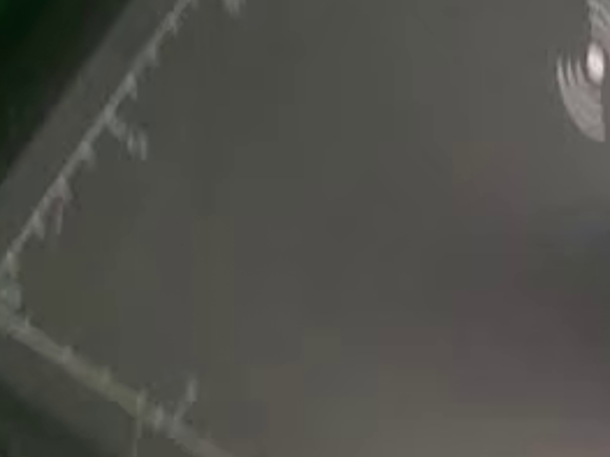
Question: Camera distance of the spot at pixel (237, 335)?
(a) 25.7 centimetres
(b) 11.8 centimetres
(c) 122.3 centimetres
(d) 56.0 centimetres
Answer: a

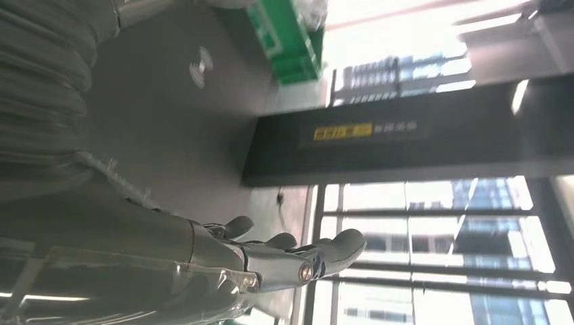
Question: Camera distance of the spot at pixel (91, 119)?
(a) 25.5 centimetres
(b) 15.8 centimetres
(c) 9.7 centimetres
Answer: a

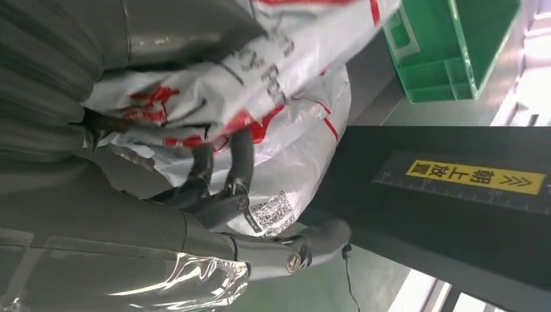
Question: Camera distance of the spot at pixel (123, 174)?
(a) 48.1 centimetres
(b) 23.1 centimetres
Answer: b

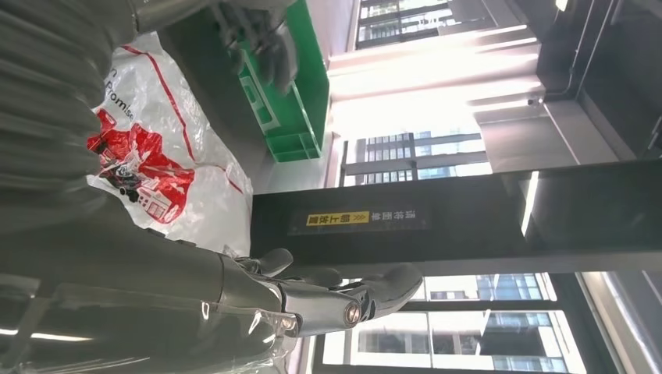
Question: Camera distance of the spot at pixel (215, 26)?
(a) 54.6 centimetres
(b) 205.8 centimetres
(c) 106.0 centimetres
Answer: a

